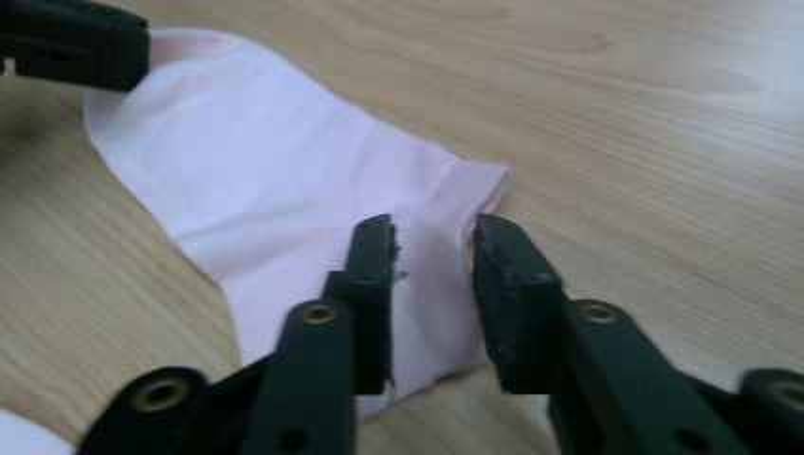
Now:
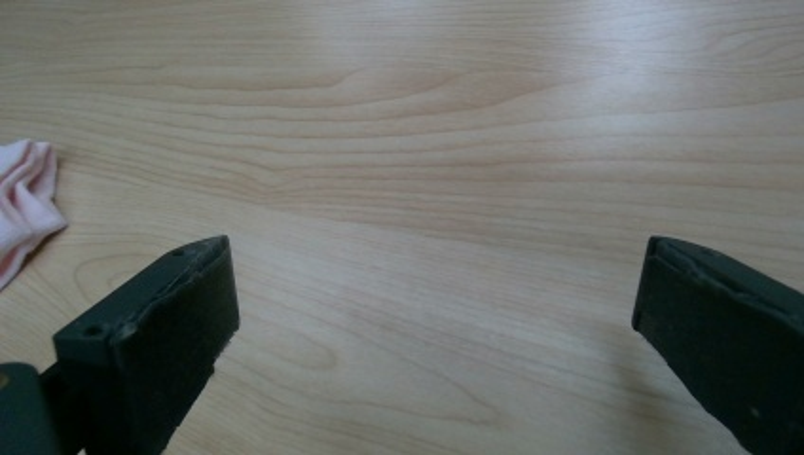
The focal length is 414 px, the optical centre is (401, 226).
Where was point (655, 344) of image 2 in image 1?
on the gripper
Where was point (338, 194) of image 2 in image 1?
out of view
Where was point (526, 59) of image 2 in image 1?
out of view
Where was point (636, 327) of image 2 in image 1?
on the gripper
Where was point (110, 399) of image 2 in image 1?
on the gripper
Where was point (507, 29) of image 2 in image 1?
out of view
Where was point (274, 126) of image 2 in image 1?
out of view
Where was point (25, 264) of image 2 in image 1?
out of view
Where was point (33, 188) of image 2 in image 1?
out of view
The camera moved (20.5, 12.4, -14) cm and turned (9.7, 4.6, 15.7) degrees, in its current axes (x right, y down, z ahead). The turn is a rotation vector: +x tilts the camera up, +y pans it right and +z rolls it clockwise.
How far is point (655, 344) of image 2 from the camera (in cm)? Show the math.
Same point in image 1: it moves with the camera, so can't triangulate
Depth by eye: about 8.2 cm
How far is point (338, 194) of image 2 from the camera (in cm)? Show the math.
Same point in image 1: out of view, so can't triangulate
Depth by eye: about 15.9 cm
